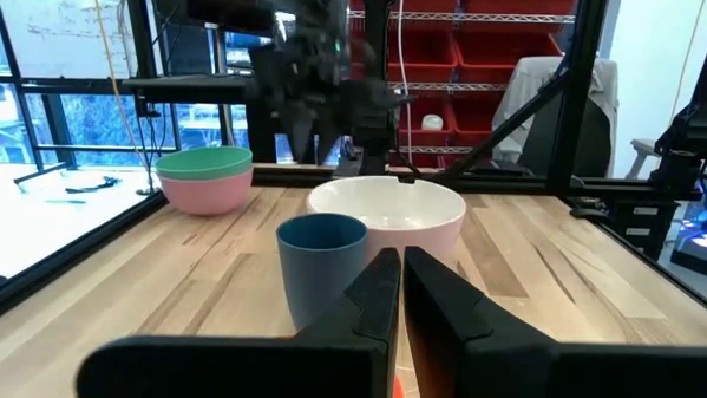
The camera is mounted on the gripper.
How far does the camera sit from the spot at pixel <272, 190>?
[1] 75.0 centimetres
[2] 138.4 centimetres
1
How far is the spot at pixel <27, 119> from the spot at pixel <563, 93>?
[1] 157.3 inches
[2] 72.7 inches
1
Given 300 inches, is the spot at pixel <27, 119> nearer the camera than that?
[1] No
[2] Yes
2
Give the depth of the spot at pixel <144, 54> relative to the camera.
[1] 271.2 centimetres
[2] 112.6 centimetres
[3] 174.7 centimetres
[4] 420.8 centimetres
2
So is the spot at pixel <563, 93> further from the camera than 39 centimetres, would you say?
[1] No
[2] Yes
2
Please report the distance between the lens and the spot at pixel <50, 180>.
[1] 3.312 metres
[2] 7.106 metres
1
